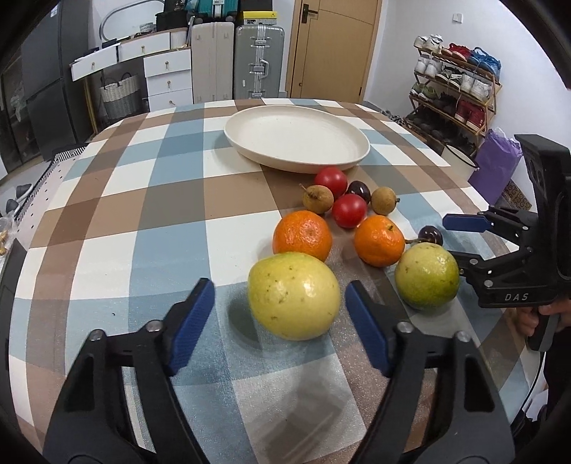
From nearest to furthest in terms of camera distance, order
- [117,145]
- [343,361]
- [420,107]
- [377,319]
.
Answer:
[377,319] < [343,361] < [117,145] < [420,107]

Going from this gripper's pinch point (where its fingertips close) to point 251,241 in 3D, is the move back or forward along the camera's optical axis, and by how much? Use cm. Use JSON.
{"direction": "forward", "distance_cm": 4.3}

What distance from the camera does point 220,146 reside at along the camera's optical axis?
0.913 ft

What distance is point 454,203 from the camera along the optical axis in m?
0.25

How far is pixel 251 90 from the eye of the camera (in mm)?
1403

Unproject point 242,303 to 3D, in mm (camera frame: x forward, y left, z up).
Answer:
(137, 24, -53)

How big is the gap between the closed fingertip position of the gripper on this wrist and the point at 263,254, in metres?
0.04

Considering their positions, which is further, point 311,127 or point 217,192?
point 311,127

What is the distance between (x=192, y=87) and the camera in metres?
1.28

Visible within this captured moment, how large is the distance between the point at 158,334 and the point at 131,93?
1820 mm

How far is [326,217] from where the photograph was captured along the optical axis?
198mm

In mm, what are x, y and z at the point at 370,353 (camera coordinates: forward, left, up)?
(71, -36, -52)

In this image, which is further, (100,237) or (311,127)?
(311,127)

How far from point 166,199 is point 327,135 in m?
0.26

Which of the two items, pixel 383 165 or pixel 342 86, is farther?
pixel 342 86

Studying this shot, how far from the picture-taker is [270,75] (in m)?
1.34

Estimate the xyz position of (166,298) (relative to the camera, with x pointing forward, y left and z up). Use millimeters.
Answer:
(131, 78, -52)

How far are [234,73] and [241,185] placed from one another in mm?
1506

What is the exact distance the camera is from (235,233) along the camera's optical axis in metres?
0.18

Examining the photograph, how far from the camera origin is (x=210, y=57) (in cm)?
114.0

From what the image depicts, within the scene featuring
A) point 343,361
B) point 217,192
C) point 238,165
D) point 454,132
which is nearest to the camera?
point 343,361

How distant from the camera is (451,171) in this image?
32.7 centimetres

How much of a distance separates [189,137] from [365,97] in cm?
254.2

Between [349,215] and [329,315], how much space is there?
0.10 m

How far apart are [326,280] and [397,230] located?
8.6 centimetres

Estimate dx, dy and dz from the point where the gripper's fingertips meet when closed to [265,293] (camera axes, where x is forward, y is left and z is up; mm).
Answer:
(-30, 6, 2)

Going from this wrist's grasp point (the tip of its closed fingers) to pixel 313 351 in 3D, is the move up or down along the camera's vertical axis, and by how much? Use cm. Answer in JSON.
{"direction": "down", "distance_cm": 4.5}
